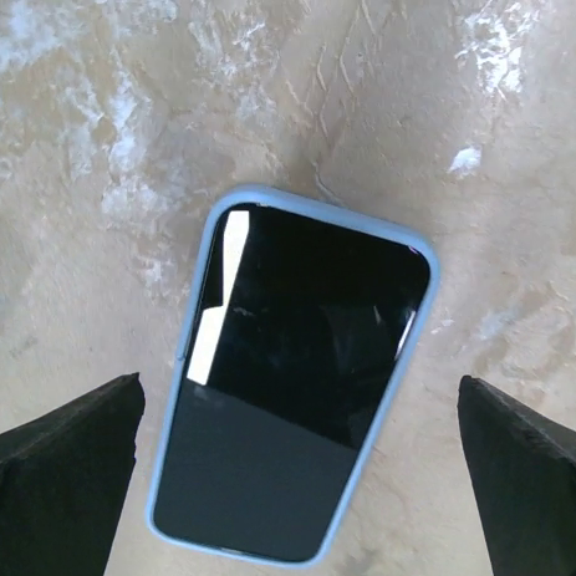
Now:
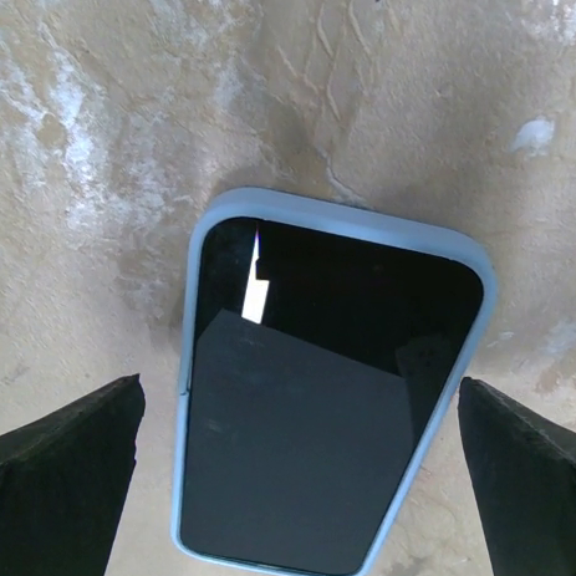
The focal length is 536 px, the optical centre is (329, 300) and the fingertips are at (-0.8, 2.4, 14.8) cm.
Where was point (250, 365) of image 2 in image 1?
[241, 333]
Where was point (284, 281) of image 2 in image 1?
[277, 259]
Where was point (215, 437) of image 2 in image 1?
[201, 406]
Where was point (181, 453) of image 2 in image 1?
[167, 426]
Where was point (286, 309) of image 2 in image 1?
[276, 283]
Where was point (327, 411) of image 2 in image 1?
[302, 380]
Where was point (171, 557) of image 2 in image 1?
[141, 548]
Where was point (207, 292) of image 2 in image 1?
[213, 266]
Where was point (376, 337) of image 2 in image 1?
[344, 313]
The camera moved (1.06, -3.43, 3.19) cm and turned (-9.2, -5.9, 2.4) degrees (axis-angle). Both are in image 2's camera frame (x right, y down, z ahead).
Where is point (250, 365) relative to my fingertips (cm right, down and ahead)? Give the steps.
In image 1: (241, 333)
Lens distortion: small
Without the rotation = (241, 333) rotated by (9.2, 5.9, -2.4) degrees = (297, 249)
Parallax in y = 249 - 365 = -116 px
Pixels from centre = 249 - 300 = -51 px
Depth = (focal length * move down - pixels from centre * move ahead) / parallax = (536 * (-3.43) - (-51) * 3.19) / (-116) = (-1838.48 - (-162.69)) / (-116) = -1675.79 / (-116) = 14.4 cm
Right of the camera = (x - centre x) * depth / focal length = (250 - 329) * 14.4 / 536 = -2.1 cm
Down from the camera = (y - centre y) * depth / focal length = (365 - 300) * 14.4 / 536 = 1.7 cm
From the fingertips = (right, down, depth) - fingertips = (-2.1, 1.7, 14.4) - (-0.8, 2.4, 14.8) = (-1.3, -0.7, -0.4) cm
Would the fingertips close on that exact spot? yes
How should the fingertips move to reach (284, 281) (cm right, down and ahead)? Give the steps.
In image 1: (277, 259)
Lens distortion: small
Without the rotation = (277, 259) rotated by (9.2, 5.9, -2.4) degrees = (328, 172)
Parallax in y = 172 - 281 = -109 px
Pixels from centre = 172 - 300 = -128 px
Depth = (focal length * move down - pixels from centre * move ahead) / parallax = (536 * (-3.43) - (-128) * 3.19) / (-109) = (-1838.48 - (-408.32)) / (-109) = -1430.16 / (-109) = 13.1 cm
Right of the camera = (x - centre x) * depth / focal length = (284 - 329) * 13.1 / 536 = -1.1 cm
Down from the camera = (y - centre y) * depth / focal length = (281 - 300) * 13.1 / 536 = -0.5 cm
From the fingertips = (right, down, depth) - fingertips = (-1.1, -0.5, 13.1) - (-0.8, 2.4, 14.8) = (-0.3, -2.9, -1.7) cm
Would the fingertips close on that exact spot? no
